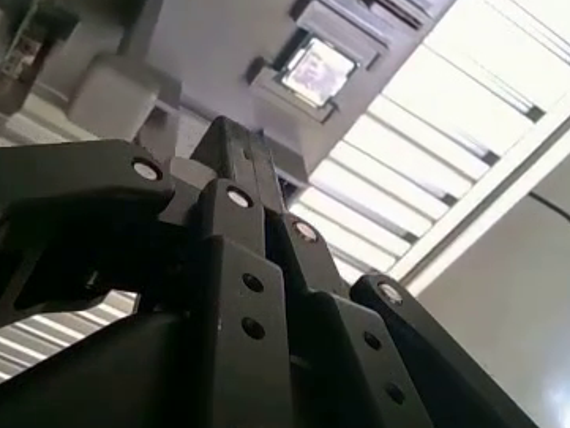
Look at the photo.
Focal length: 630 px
<question>Say whether the spot at pixel (327, 280) sits closer to the lens than the spot at pixel (532, 8) does.</question>
<answer>yes</answer>
<question>I need to know which of the spot at pixel (255, 225) and the spot at pixel (95, 401) is farther from the camera.</question>
<answer>the spot at pixel (255, 225)</answer>
<question>Tell me how far it is between the spot at pixel (255, 225) and the spot at pixel (119, 172).</question>
<answer>1.0 in</answer>
